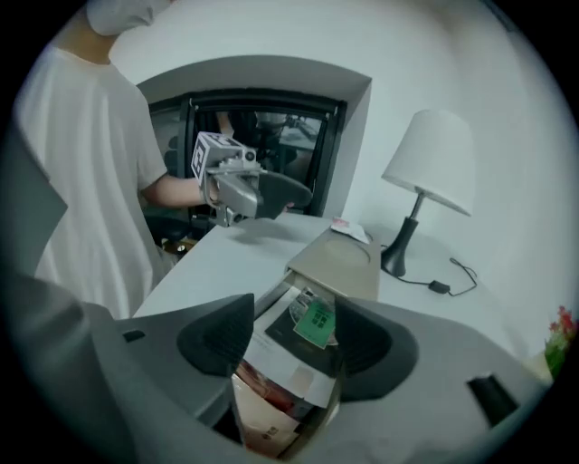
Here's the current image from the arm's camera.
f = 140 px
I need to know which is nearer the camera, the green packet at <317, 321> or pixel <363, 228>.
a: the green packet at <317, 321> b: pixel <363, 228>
a: the green packet at <317, 321>
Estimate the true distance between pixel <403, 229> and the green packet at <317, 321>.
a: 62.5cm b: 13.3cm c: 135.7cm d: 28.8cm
d: 28.8cm
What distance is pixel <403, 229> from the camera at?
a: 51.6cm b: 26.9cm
b: 26.9cm
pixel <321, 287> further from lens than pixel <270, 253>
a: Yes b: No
b: No
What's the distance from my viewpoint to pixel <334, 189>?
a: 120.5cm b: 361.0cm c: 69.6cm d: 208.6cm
c: 69.6cm
